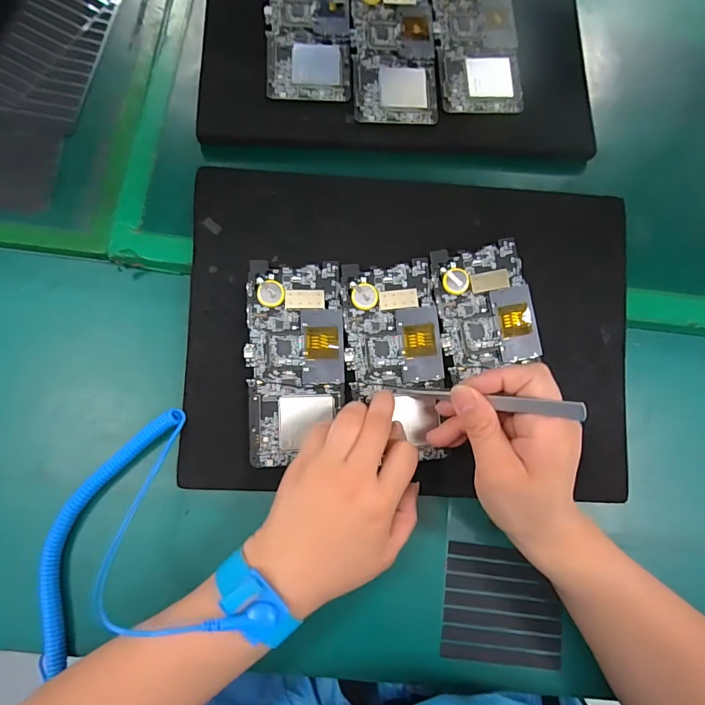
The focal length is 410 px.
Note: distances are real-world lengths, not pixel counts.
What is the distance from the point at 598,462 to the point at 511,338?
0.12m

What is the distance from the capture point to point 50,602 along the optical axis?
0.885ft

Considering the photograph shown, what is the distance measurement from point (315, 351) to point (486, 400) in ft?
0.43

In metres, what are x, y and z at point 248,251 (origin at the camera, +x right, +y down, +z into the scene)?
(-0.082, -0.077, 0.325)

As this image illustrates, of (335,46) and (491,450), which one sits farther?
(335,46)

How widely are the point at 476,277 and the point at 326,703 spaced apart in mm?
359

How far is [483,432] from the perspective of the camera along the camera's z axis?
24.1cm

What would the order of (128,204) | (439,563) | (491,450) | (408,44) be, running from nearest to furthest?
(491,450) < (439,563) < (128,204) < (408,44)

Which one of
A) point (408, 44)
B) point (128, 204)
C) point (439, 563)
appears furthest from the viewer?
point (408, 44)

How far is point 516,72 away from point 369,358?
0.942 feet

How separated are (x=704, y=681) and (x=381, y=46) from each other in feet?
1.71

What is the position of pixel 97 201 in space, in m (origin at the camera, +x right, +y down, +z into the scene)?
(-0.207, -0.120, 0.339)

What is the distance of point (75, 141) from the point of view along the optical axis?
34.9 cm

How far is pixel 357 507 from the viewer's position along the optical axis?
238mm

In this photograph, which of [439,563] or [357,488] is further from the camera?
[439,563]

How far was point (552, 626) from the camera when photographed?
291mm

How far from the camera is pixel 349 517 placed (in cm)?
23.6

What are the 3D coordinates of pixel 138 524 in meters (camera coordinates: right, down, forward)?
(-0.163, 0.132, 0.297)

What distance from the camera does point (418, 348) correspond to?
31.6 cm

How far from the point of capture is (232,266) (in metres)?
0.33

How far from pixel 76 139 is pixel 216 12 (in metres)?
0.16

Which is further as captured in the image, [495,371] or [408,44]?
[408,44]

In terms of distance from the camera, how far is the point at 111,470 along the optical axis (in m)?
0.29
